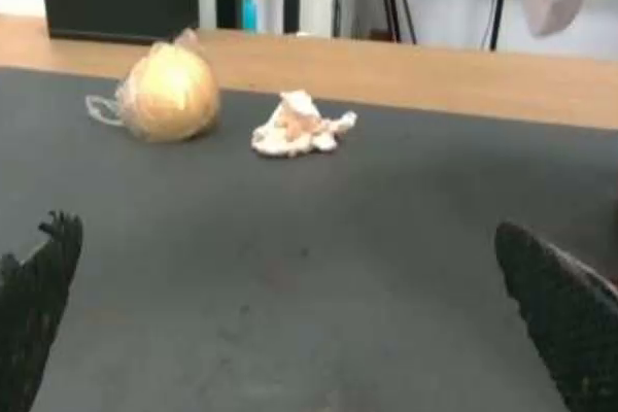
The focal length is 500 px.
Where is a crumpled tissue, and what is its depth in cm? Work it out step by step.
Location: (301, 124)
Endpoints: (270, 117), (337, 146)
Apparent size = sqrt((337 - 270)^2 + (146 - 117)^2) = 73 px
Actual size ≈ 6.1 cm
Distance from the camera = focal length * actual size / apparent size = 500 * 6.1 / 73 = 41.8 cm
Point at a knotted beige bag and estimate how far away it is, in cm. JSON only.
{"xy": [168, 93], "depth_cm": 43.9}
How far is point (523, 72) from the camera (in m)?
0.611
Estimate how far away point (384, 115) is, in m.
0.499
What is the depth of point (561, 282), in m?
0.099
